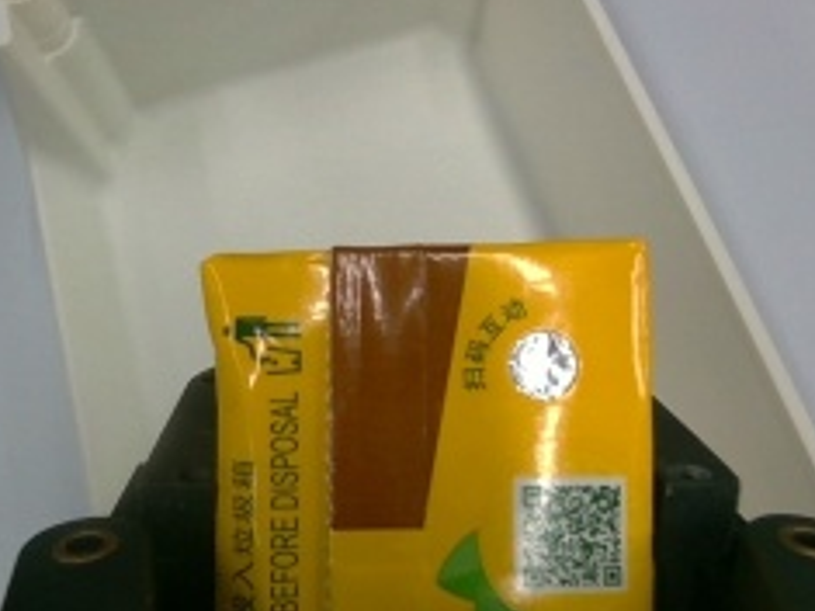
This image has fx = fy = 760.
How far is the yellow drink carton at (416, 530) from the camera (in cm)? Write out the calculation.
Real size ≈ 4.4 cm
Edge pixels: (216, 536), (649, 524)
Size in the image = √((649 - 216)² + (536 - 524)²) = 433 px
Depth = focal length · real size / size in the image = 760 · 4.4 / 433 = 7.7 cm
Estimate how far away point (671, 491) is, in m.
0.08
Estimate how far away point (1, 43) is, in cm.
25.3
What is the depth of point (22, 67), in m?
0.26
